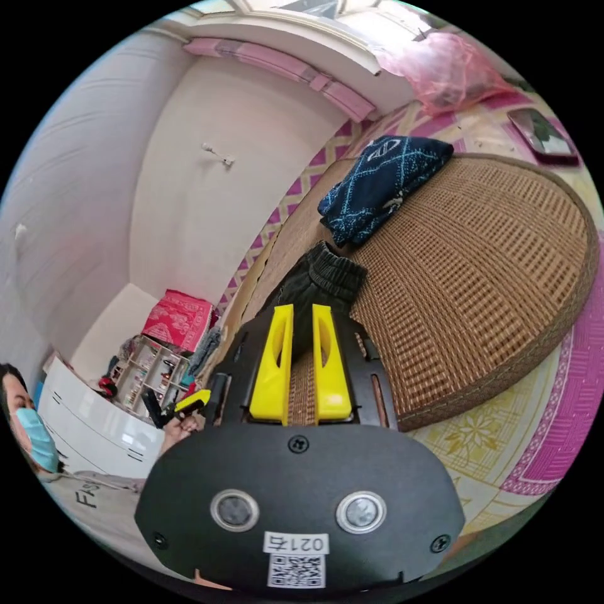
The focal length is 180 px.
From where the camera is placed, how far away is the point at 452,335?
0.14 metres

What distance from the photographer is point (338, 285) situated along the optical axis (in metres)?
0.29

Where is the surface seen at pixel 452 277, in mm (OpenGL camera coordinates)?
(171, 35, -166)

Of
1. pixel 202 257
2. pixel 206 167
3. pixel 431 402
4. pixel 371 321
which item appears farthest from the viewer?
pixel 202 257

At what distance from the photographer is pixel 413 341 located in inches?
7.09

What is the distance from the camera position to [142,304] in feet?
9.32

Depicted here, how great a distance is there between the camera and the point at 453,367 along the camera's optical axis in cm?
12.7

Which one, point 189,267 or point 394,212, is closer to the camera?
point 394,212

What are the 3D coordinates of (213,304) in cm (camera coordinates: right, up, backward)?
(-175.3, 6.3, -320.2)

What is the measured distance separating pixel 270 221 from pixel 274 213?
0.384ft

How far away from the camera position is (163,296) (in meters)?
3.07

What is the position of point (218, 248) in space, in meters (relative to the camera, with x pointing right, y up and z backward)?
(-1.290, 0.877, -2.413)

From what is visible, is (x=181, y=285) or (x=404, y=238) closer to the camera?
(x=404, y=238)

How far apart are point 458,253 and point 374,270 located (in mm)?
146

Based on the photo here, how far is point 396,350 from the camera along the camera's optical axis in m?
0.19

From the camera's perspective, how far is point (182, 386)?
8.457 feet

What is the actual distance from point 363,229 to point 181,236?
9.594ft

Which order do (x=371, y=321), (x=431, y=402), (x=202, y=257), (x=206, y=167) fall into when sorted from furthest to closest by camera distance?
1. (x=202, y=257)
2. (x=206, y=167)
3. (x=371, y=321)
4. (x=431, y=402)

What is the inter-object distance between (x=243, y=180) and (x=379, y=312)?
2305 millimetres

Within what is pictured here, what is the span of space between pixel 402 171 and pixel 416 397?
377 mm

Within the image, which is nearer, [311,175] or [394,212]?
[394,212]

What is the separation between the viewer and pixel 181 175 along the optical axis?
1631 mm

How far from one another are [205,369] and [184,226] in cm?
222.7
